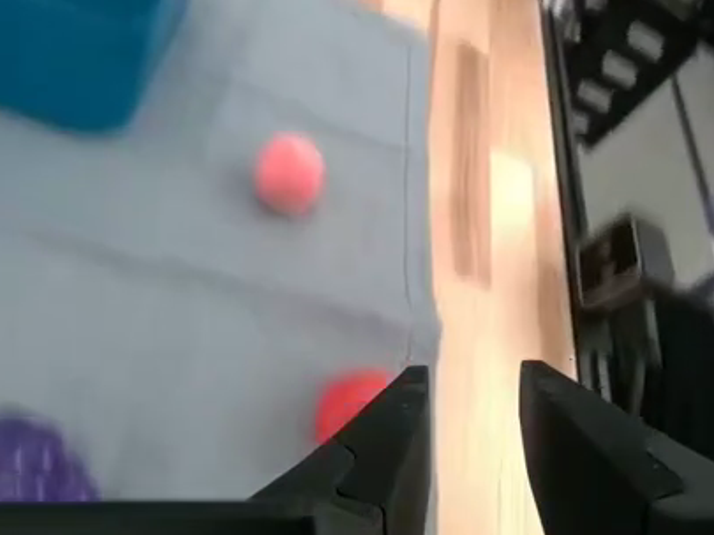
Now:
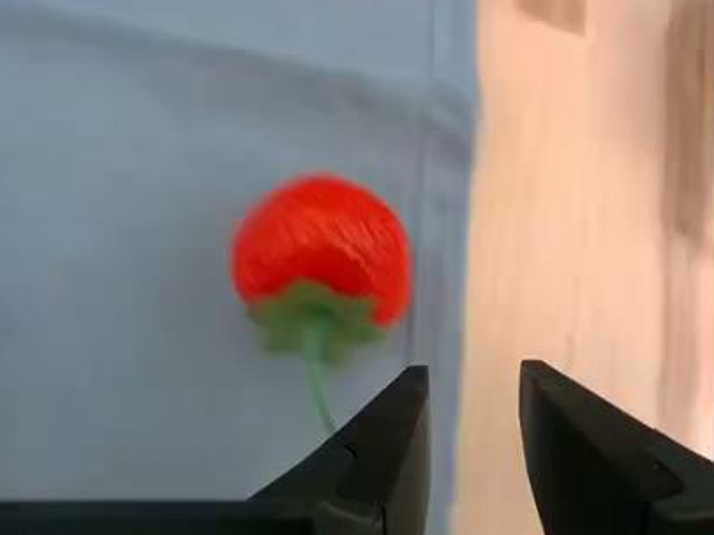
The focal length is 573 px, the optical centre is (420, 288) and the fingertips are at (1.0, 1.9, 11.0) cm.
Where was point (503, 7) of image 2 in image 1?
[446, 273]
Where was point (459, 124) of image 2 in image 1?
[430, 341]
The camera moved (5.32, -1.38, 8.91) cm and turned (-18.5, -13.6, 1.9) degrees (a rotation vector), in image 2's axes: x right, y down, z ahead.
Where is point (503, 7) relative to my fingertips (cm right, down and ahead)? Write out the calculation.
In image 1: (446, 273)
Lens distortion: small
Corrected for the turn = (446, 273) rotated by (18.5, 13.6, -1.9) degrees = (590, 70)
Disparity in x = 590 − 503 = 87 px
Pixels from centre = 590 − 420 = 170 px
Depth = (focal length × move right − pixels from centre × move ahead) / disparity = (573 × 5.32 − 170 × 8.91) / 87 = (3048.36 − 1514.7) / 87 = 1533.66 / 87 = 17.6 cm
Right of the camera = (x − centre x) × depth / focal length = (503 − 420) × 17.6 / 573 = 2.5 cm
Down from the camera = (y − centre y) × depth / focal length = (7 − 288) × 17.6 / 573 = -8.6 cm
Offset = (right, down, depth) − fingertips = (2.5, -8.6, 17.6) − (1.0, 1.9, 11.0) = (1.5, -10.5, 6.6) cm
Would the fingertips close on that exact spot? no
